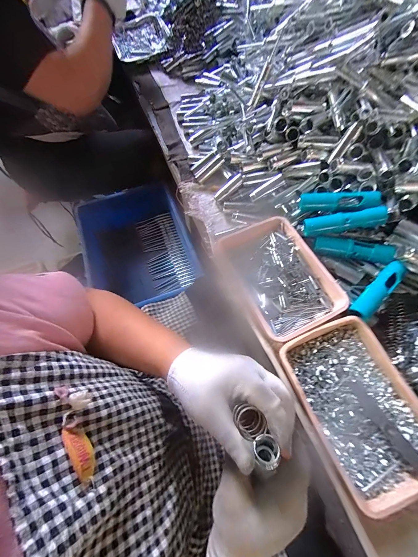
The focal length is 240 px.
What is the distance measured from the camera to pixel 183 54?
0.709 metres

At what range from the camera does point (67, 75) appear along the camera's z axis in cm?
54.9

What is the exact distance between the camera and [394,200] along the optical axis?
1.355 ft

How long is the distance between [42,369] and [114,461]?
99mm

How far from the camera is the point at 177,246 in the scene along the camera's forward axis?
0.825 metres

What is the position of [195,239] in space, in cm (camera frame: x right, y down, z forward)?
(-3.7, -10.9, 67.1)

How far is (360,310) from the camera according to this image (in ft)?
1.149

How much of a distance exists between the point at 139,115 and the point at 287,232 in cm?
113.4

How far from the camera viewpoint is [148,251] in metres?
0.834

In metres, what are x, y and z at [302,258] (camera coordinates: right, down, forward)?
(0.162, -0.035, 0.417)

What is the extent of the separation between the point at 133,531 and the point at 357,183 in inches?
21.27

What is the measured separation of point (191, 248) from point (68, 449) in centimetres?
55.5

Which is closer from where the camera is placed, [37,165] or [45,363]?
[45,363]

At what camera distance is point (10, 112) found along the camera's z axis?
657mm

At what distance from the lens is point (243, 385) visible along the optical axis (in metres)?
0.214

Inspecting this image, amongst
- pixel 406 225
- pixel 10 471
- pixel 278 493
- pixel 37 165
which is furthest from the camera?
pixel 37 165

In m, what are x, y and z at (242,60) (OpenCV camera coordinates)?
(0.086, -0.565, 0.622)

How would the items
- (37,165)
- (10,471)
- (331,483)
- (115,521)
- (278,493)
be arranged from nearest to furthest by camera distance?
1. (10,471)
2. (115,521)
3. (278,493)
4. (331,483)
5. (37,165)

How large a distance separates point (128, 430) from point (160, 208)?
73.9 cm

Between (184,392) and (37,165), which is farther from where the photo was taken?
(37,165)

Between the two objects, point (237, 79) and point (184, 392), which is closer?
point (184, 392)

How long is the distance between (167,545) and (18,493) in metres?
0.146

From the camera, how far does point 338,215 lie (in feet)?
1.297
